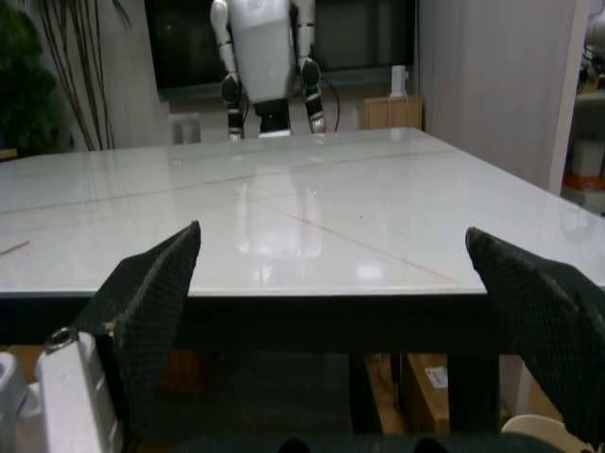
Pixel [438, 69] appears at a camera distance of 1.20 m.
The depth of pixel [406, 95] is 2.18 m.
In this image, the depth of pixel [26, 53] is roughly 2.18 m.
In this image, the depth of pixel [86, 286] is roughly 0.24 m.
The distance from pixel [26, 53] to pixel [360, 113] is 2.44 m.
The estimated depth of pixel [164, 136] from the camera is 2.63 m.
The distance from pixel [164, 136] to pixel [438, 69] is 2.24 m.
